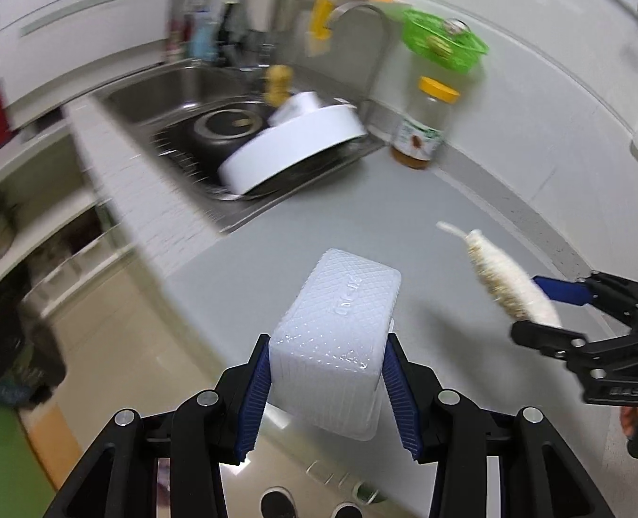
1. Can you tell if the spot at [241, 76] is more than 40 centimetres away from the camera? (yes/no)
yes
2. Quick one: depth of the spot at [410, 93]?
51.5 centimetres
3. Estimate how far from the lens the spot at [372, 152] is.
52.9 centimetres
